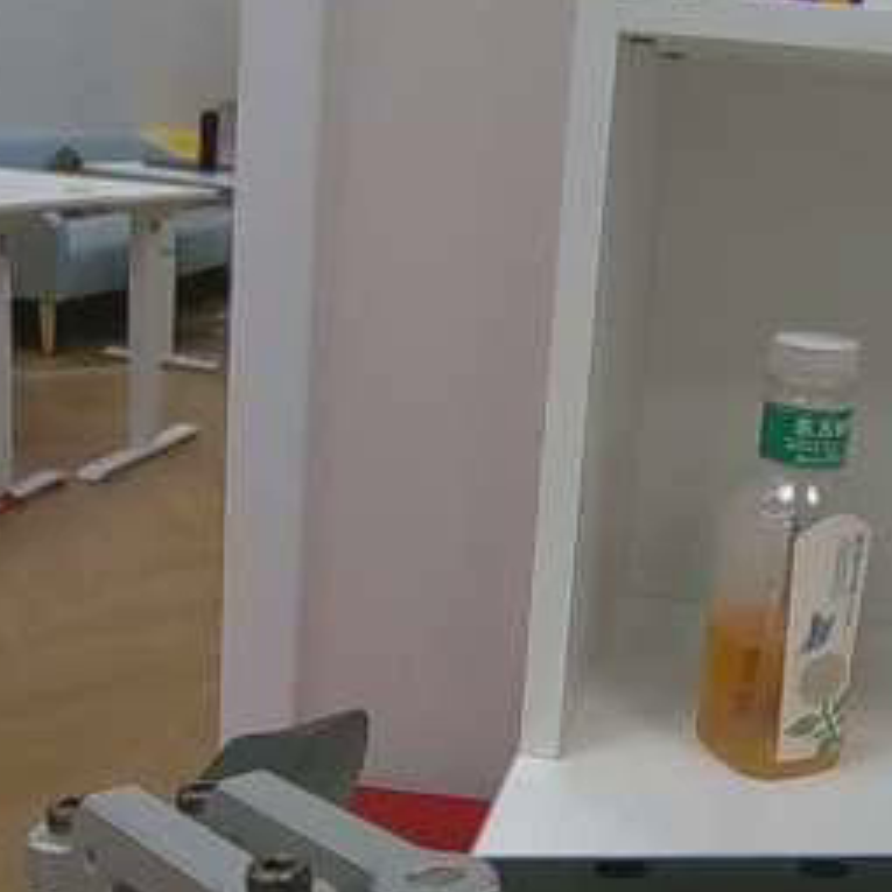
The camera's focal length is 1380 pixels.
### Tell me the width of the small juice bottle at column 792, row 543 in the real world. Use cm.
about 6.8 centimetres

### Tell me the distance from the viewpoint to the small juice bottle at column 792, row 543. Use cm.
about 61.2 centimetres

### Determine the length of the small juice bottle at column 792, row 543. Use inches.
about 8.1 inches

